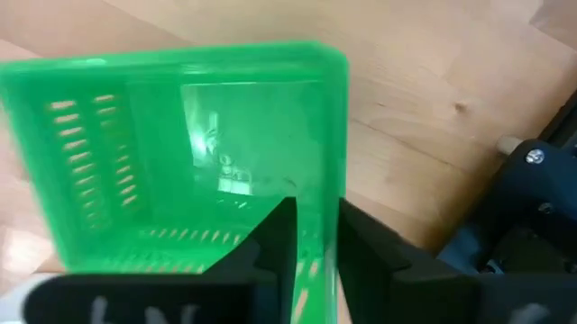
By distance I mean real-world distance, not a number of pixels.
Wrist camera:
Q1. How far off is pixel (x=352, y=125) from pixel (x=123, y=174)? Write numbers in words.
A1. Fourteen centimetres

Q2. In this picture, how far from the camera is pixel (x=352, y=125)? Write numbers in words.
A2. Nineteen centimetres

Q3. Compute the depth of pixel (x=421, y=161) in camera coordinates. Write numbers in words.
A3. Nineteen centimetres

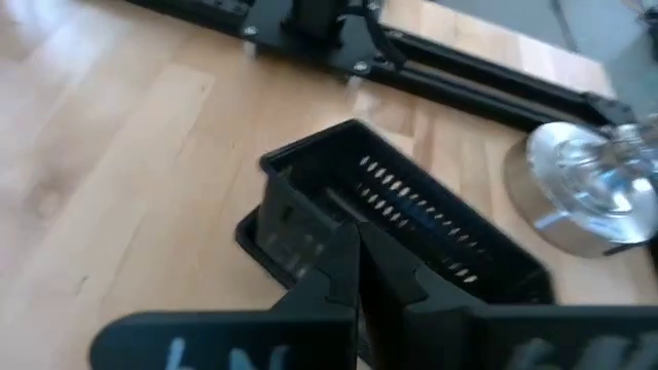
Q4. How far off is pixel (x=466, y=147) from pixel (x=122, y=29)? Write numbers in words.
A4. Thirty-seven centimetres

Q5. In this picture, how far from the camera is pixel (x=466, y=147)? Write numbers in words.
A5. Thirty-three centimetres

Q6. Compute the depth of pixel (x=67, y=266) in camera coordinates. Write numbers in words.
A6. Twenty-one centimetres

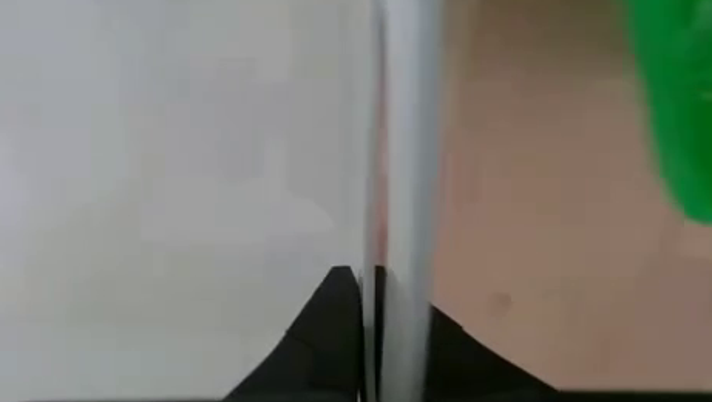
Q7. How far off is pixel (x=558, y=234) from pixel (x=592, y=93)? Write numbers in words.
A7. Six centimetres

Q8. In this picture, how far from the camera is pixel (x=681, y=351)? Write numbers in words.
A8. Twenty-one centimetres

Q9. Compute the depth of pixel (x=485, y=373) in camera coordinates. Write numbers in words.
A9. Six centimetres

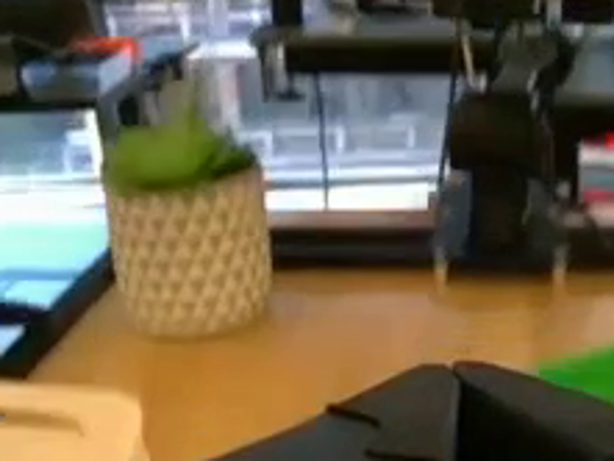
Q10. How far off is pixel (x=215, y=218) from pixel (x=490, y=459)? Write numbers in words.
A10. Sixty-three centimetres

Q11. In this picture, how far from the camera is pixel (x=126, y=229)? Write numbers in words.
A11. Seventy-two centimetres

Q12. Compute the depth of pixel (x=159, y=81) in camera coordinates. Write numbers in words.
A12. Two hundred thirty-eight centimetres

